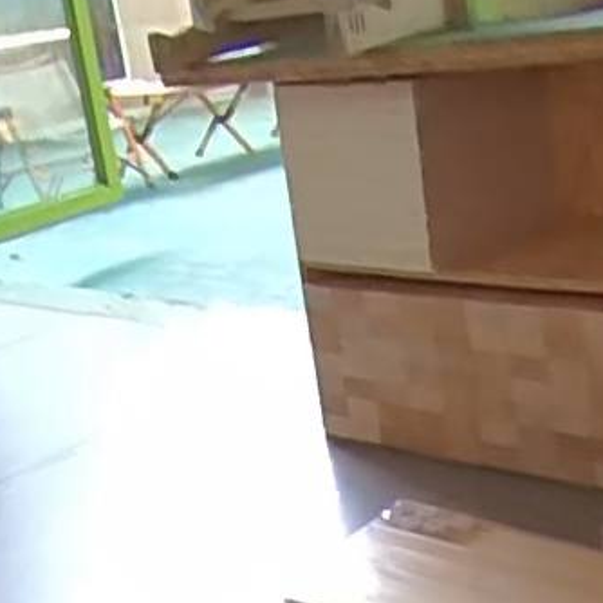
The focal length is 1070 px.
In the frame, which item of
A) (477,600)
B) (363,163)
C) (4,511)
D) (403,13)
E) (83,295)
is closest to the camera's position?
(477,600)

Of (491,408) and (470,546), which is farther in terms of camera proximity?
(491,408)

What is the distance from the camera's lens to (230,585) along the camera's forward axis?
1.173m

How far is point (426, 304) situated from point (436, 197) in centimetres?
33.8

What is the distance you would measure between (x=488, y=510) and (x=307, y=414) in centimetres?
33.7

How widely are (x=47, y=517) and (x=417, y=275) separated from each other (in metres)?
0.579

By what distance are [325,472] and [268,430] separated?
0.133 metres

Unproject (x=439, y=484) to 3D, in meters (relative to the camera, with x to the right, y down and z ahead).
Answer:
(0.177, 0.235, 1.363)

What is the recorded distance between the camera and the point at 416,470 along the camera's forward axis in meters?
1.383

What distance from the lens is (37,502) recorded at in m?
1.475

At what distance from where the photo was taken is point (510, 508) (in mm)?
1294

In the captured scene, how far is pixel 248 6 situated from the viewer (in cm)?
133.9

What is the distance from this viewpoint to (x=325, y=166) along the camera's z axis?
52.03 inches

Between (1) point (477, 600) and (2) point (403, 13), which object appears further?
(2) point (403, 13)

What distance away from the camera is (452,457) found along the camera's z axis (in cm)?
135.1

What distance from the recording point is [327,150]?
1.313 metres

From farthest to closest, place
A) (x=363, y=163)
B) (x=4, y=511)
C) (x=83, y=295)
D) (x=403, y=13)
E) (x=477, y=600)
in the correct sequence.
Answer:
(x=83, y=295), (x=4, y=511), (x=363, y=163), (x=403, y=13), (x=477, y=600)

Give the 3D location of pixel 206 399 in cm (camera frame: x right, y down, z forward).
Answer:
(-14.7, 15.3, 166.6)

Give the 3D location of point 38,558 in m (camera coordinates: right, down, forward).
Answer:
(-0.315, 0.309, 1.285)

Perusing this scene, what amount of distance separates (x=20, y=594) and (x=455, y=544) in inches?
19.40

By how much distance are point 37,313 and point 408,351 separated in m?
1.244

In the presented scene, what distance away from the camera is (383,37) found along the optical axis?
1.214 m

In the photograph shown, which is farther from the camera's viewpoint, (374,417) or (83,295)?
(83,295)
